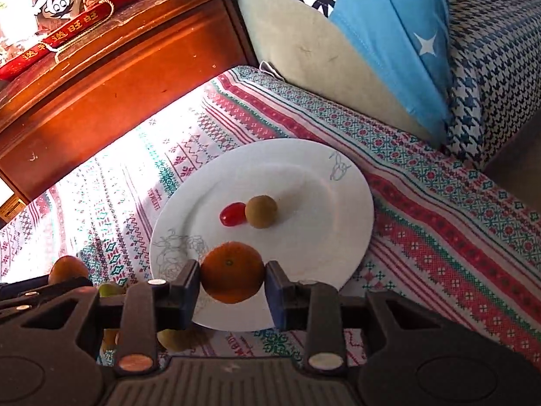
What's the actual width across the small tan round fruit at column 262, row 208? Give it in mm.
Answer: 27 mm
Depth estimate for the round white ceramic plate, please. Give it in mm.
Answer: 248 mm
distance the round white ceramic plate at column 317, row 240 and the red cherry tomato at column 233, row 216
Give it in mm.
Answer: 78 mm
